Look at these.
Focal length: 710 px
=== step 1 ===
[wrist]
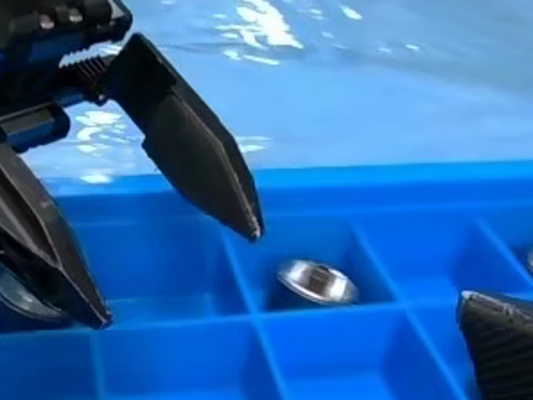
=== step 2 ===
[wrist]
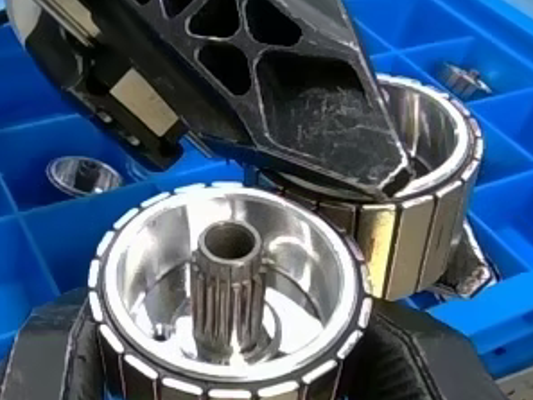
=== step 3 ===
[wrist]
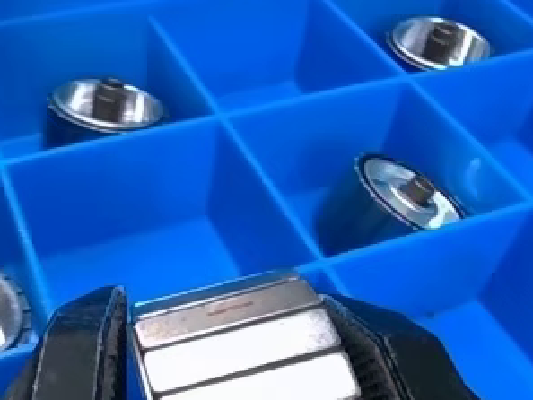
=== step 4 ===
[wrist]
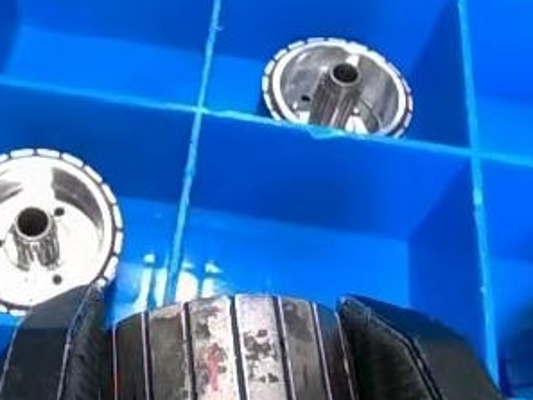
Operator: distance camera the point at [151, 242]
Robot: 6.1 inches
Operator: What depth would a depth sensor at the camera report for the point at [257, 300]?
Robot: 3.5 inches
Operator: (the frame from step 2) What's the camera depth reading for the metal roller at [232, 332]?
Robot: 3.5 inches
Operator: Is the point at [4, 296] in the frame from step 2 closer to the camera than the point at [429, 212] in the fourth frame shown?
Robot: no
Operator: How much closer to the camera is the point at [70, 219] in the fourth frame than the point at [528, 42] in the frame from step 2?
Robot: 9.5 inches
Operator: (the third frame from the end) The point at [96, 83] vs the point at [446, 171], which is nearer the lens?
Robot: the point at [446, 171]
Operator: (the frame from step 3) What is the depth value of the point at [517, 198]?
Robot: 6.7 inches
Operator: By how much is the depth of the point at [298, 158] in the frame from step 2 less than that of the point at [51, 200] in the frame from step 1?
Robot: 2.8 inches
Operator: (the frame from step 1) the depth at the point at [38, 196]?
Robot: 6.8 inches
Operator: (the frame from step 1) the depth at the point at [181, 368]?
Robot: 8.9 inches
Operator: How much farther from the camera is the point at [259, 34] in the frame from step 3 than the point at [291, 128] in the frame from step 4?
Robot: 2.4 inches
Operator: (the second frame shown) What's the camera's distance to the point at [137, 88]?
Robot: 5.8 inches
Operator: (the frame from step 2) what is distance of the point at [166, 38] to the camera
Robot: 4.6 inches
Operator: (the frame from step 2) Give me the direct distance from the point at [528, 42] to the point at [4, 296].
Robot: 11.0 inches
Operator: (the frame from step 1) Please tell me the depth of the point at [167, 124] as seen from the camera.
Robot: 8.8 inches
